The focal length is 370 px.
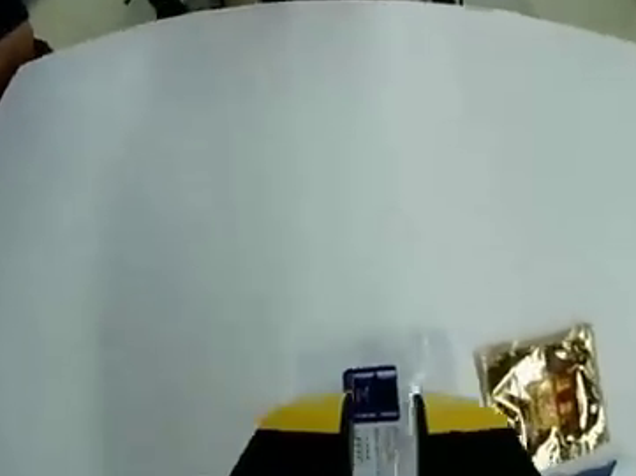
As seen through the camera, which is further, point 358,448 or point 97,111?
point 97,111

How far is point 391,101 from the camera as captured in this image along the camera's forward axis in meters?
0.195

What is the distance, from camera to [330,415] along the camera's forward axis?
0.094m

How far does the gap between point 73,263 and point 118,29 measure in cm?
177.9

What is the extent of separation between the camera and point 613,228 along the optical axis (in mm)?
159

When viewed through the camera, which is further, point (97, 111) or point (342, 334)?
point (97, 111)

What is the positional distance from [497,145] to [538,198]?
37 mm

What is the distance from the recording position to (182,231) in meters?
0.173

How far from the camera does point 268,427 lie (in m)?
0.087

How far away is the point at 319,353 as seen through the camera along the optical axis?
5.85 inches

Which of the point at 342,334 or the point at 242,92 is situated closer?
the point at 342,334

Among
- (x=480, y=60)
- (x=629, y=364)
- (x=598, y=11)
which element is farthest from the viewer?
(x=598, y=11)

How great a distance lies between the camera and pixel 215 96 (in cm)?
20.5

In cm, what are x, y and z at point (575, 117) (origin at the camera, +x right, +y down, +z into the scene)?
(16.2, -7.9, 18.8)

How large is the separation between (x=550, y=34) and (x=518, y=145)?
0.450 ft

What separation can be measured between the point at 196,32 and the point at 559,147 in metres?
0.256

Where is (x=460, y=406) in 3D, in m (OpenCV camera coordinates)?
(0.039, 0.049, 0.093)

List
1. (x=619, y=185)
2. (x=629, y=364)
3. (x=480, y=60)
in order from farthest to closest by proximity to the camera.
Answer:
(x=480, y=60) → (x=619, y=185) → (x=629, y=364)

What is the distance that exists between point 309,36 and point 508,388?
233 millimetres

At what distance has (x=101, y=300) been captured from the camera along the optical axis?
0.162 meters

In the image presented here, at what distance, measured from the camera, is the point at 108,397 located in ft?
0.475

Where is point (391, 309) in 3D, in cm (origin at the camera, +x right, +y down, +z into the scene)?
(3.1, 3.0, 15.3)

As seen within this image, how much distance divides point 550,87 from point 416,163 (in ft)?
0.401
